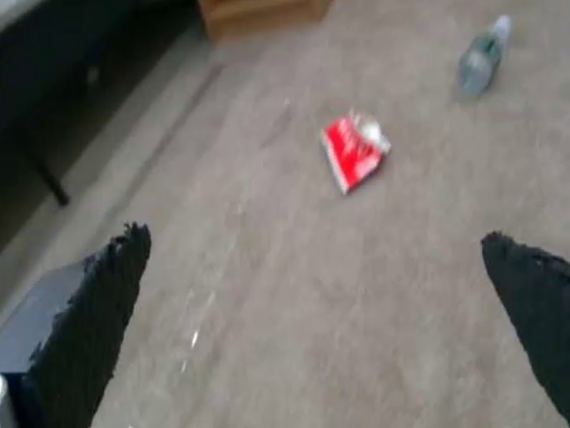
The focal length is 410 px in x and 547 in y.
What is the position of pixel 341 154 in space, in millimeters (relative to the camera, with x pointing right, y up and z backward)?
(106, 83, -765)

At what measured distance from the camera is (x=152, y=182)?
0.963 meters

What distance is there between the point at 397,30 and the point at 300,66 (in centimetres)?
25.1

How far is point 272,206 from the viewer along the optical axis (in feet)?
2.513

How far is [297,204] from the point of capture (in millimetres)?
745

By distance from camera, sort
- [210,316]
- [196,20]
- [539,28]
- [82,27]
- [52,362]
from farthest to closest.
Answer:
1. [196,20]
2. [82,27]
3. [539,28]
4. [210,316]
5. [52,362]

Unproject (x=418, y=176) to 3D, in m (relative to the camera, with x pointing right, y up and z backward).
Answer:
(0.225, 0.046, -0.686)

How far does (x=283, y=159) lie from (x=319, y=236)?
0.213m

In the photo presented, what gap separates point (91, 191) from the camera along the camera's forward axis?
3.389 feet

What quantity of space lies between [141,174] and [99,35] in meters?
0.347

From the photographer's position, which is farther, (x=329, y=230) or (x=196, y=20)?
(x=196, y=20)

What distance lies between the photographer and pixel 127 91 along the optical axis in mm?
1402

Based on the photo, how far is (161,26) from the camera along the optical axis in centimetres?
173.8

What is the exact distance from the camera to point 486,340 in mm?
479

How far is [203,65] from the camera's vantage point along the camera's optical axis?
4.305 feet

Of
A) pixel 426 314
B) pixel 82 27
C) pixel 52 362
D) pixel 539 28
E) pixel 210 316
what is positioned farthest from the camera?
pixel 82 27

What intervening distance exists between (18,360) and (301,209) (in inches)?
26.21

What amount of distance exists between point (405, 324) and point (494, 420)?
135 mm

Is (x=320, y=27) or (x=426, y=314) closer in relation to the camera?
(x=426, y=314)

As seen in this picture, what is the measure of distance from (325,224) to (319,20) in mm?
700

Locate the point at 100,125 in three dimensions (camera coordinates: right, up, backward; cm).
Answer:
(-58.9, 21.1, -129.4)

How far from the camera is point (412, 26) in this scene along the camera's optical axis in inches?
40.18
